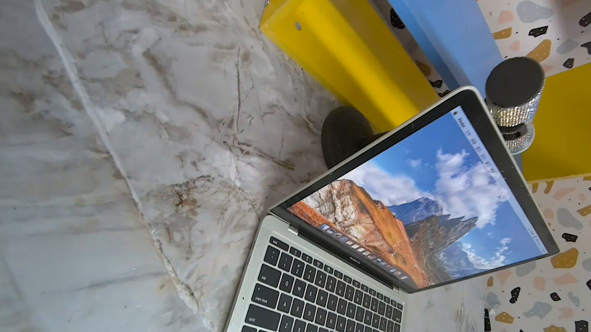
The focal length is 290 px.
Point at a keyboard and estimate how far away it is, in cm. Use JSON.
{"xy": [316, 318], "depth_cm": 32.8}
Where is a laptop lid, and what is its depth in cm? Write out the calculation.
Pixel: (423, 210)
Edges: (340, 258), (516, 166)
Apparent size = sqrt((516 - 340)^2 + (258 - 166)^2) = 199 px
True size: about 21.1 cm
Distance = focal length * true size / apparent size = 290 * 21.1 / 199 = 30.7 cm
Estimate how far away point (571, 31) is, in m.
0.527
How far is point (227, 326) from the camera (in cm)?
25.7
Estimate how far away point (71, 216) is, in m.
0.197
